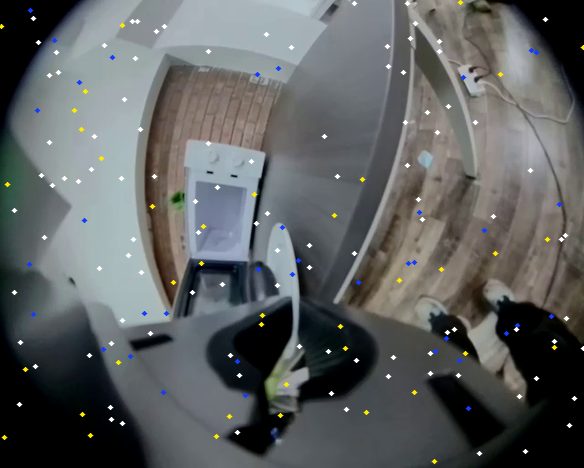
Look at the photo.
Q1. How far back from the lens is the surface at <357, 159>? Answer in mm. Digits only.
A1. 78

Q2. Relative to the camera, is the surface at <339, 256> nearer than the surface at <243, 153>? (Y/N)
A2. Y

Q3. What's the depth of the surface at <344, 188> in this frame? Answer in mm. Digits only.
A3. 88

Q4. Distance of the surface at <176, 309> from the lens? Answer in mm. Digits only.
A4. 288

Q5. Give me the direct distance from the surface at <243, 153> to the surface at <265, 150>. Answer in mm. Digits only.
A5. 173

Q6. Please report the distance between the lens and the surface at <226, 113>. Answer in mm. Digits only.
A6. 582

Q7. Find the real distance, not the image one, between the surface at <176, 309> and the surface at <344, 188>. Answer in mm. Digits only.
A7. 494

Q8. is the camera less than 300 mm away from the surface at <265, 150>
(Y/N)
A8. N

